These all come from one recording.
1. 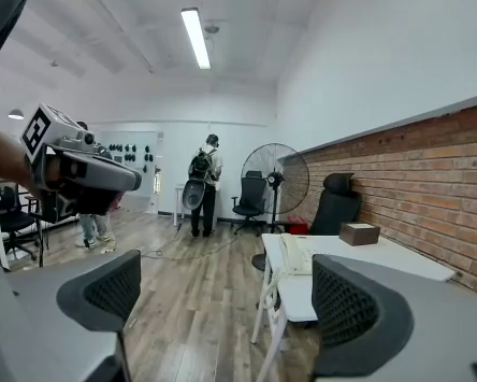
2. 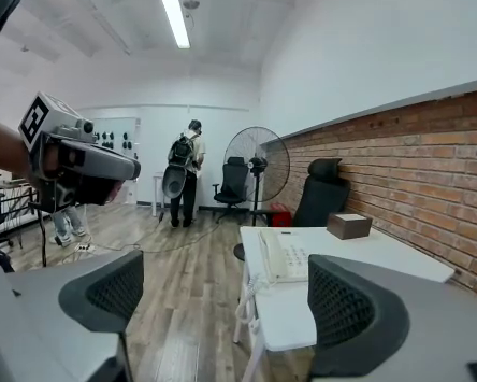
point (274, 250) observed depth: 0.48 meters.
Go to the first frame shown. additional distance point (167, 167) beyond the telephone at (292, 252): 2.84 meters.
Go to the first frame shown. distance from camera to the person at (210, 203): 2.72 meters.
